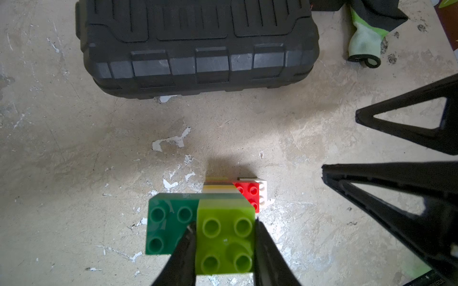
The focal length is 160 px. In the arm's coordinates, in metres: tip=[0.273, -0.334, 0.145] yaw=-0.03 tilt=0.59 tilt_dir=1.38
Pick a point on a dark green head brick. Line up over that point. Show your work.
Dark green head brick: at (168, 222)
Going straight down, the gripper lands at: (227, 231)
Offset right in the image ≈ -0.036 m
Offset up in the image ≈ 0.003 m
Image right, in the arm's axes = (cos(yaw), sin(yaw)) = (cos(-0.03), sin(-0.03)) = (1.000, -0.030)
Image up, in the arm's axes = (-sin(yaw), cos(yaw)) = (0.030, 1.000)
Move = offset right × image right + offset up × image up = -0.036 × (1.000, -0.030) + 0.003 × (0.030, 1.000) = (-0.036, 0.004) m
Target = tip + move = (0.273, -0.334) + (-0.036, 0.004) = (0.237, -0.330) m
Distance to move = √((-0.036)² + 0.004²) = 0.036 m
Already lined up (within 0.02 m)? 0.036 ≥ 0.02, so no
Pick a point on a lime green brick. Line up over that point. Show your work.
Lime green brick: at (225, 242)
Going straight down, the gripper lands at: (227, 231)
Offset right in the image ≈ -0.002 m
Offset up in the image ≈ 0.000 m
Image right, in the arm's axes = (cos(yaw), sin(yaw)) = (cos(-0.03), sin(-0.03)) = (1.000, -0.030)
Image up, in the arm's axes = (-sin(yaw), cos(yaw)) = (0.030, 1.000)
Move = offset right × image right + offset up × image up = -0.002 × (1.000, -0.030) + 0.000 × (0.030, 1.000) = (-0.002, 0.000) m
Target = tip + move = (0.273, -0.334) + (-0.002, 0.000) = (0.271, -0.334) m
Distance to move = √((-0.002)² + 0.000²) = 0.002 m
Already lined up (within 0.02 m)? 0.002 < 0.02, so yes
